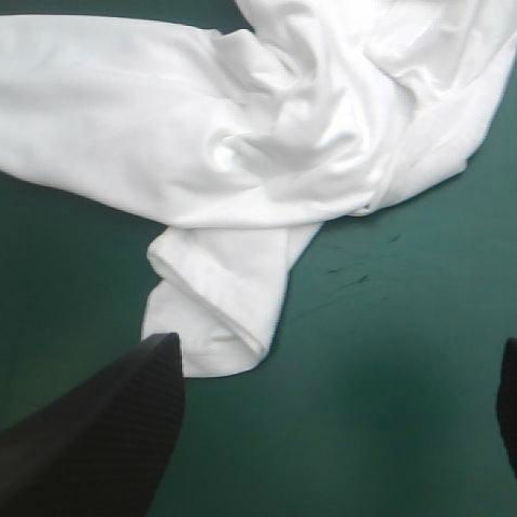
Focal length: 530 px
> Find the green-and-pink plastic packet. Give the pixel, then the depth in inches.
No green-and-pink plastic packet in view, so I can't say.
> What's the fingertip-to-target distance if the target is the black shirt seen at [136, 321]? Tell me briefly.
I'd need a view that shows the black shirt, and this one doesn't.
